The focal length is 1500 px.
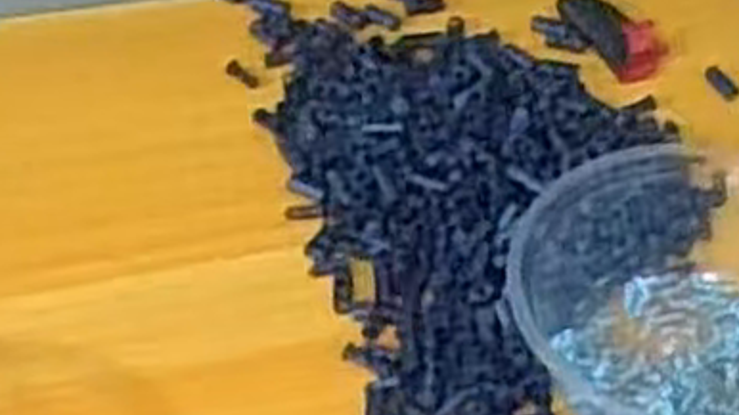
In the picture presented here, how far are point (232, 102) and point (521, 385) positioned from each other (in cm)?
19.9

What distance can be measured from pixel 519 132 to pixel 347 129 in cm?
7.4

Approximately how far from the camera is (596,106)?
645mm

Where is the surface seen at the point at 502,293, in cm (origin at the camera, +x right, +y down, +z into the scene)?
(5.1, 3.3, 58.0)

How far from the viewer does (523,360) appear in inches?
22.11

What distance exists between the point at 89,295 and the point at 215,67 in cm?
13.5

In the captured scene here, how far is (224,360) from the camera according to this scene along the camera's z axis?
0.576 m

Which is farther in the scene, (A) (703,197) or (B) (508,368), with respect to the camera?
(A) (703,197)

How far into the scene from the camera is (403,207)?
61.1 centimetres

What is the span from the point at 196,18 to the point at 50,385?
8.62 inches

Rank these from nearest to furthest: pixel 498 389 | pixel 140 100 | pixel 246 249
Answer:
1. pixel 498 389
2. pixel 246 249
3. pixel 140 100

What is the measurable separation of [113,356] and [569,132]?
0.206 m

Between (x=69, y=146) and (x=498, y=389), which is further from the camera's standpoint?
(x=69, y=146)

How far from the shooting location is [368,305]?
1.927 feet

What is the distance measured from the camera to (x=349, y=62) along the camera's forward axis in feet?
2.221

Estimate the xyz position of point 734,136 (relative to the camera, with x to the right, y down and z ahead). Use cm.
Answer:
(16.0, -3.1, 65.2)

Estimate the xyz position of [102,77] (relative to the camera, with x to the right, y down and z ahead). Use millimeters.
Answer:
(-120, -59, 699)

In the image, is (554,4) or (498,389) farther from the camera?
(554,4)

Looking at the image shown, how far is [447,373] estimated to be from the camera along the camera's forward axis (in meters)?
0.561

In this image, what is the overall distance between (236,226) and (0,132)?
124mm

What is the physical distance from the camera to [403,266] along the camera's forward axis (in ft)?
1.957

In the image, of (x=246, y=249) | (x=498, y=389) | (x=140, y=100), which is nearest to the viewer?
(x=498, y=389)

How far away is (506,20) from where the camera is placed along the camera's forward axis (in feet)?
2.320
